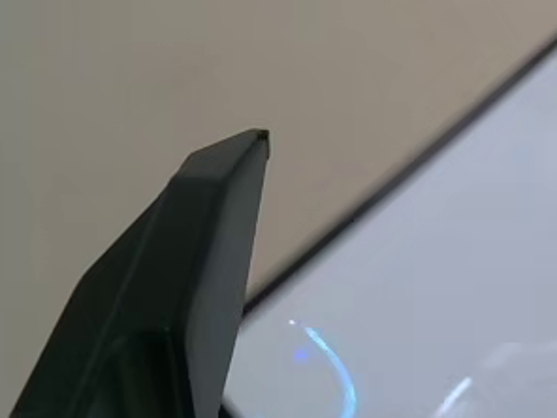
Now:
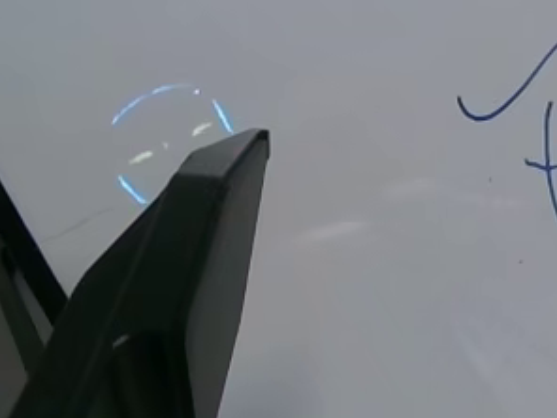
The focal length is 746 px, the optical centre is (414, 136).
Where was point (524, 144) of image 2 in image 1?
out of view
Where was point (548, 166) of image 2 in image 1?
out of view
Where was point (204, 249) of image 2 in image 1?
on the gripper
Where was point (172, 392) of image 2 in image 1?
on the gripper
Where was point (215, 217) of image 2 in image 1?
on the gripper
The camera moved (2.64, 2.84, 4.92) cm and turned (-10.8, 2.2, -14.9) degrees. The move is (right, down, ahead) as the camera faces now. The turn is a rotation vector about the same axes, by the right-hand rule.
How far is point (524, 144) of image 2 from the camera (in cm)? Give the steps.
Match in image 1: out of view, so can't triangulate
Estimated depth ≈ 21.7 cm
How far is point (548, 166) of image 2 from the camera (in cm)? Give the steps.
Match in image 1: out of view, so can't triangulate
Estimated depth ≈ 22.3 cm
